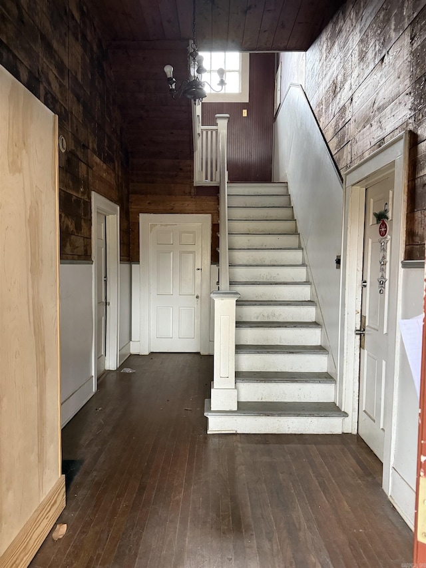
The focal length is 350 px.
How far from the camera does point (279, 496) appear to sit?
2.07 m

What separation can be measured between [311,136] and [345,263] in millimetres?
1819

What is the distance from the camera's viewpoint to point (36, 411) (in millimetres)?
1645

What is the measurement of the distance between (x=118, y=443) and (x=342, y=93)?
3.35m

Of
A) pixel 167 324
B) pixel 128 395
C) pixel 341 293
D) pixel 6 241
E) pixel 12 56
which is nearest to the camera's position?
pixel 6 241

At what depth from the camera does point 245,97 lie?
276 inches

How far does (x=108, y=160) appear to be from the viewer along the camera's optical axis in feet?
13.3

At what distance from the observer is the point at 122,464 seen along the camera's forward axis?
2377mm

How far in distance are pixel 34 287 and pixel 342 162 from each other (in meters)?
2.51

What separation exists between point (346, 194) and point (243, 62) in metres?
5.56

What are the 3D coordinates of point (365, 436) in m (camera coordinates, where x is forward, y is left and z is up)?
(2.68, -1.18, -1.18)

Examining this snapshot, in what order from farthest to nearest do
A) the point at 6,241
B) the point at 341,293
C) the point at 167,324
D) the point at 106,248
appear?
1. the point at 167,324
2. the point at 106,248
3. the point at 341,293
4. the point at 6,241

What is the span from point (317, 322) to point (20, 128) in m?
2.95

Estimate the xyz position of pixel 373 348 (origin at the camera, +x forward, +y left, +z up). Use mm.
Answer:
(2586, -1200, -484)

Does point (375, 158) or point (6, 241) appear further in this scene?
point (375, 158)

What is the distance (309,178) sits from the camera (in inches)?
155

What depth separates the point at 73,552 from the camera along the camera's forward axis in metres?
1.66

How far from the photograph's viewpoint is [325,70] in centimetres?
335

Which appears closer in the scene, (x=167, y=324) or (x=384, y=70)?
(x=384, y=70)

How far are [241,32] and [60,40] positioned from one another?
1.84m

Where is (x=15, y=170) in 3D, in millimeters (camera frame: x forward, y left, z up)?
(1473, 842, 483)

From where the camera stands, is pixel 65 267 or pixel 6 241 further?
pixel 65 267

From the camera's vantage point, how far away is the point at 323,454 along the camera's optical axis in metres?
2.53
